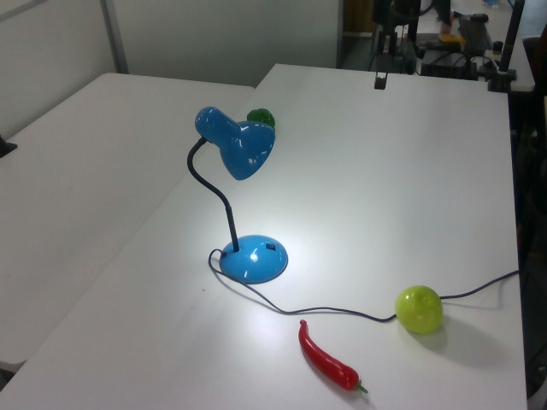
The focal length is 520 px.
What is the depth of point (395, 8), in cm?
92.8
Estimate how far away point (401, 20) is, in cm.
94.0
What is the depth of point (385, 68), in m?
0.99
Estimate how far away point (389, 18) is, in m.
0.94
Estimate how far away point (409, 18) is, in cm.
95.1
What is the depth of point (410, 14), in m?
0.95
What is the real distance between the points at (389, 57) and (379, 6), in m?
0.09
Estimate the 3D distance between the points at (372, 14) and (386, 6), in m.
0.04
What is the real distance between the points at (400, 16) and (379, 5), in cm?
4.3
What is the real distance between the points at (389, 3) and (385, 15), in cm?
2.1
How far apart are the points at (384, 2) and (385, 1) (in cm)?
0.5
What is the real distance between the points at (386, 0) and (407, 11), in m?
0.04
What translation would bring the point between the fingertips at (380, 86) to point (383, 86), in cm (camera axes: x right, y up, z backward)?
0.2, -0.3, 1.3
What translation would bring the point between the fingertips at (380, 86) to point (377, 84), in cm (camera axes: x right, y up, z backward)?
-1.0, 0.0, 1.4
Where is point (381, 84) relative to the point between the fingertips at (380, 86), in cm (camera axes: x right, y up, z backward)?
-0.2, 0.1, 1.7
